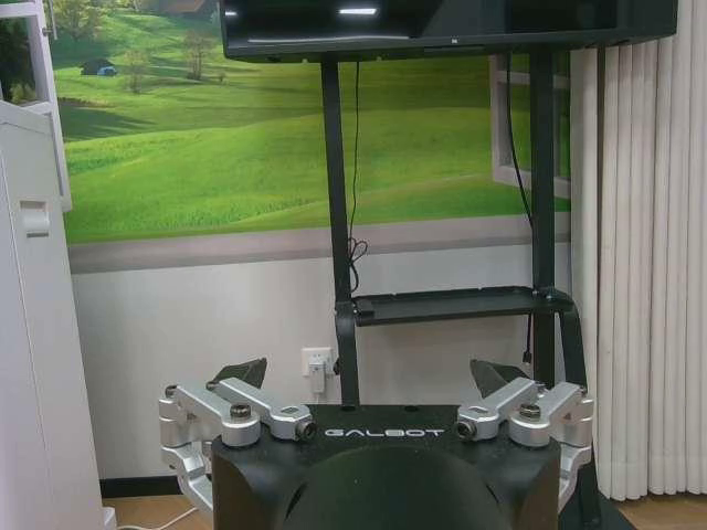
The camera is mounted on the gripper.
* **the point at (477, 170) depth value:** 1181 millimeters
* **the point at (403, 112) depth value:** 1160 millimeters
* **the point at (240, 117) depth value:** 1162 millimeters
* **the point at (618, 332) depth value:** 1081 millimeters
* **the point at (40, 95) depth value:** 1152 millimeters
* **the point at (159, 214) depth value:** 1195 millimeters
